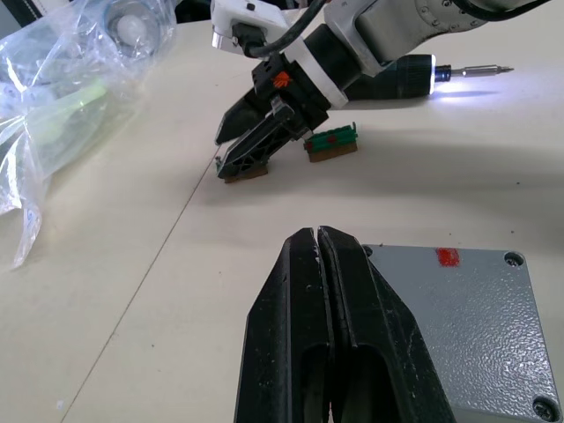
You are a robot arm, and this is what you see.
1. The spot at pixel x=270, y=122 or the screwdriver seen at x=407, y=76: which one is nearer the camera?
The spot at pixel x=270, y=122.
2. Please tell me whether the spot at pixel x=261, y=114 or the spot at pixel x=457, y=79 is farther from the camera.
The spot at pixel x=457, y=79.
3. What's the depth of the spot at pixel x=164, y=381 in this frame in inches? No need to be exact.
8 inches.
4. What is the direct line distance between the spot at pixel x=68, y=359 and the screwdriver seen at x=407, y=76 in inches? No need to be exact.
14 inches.
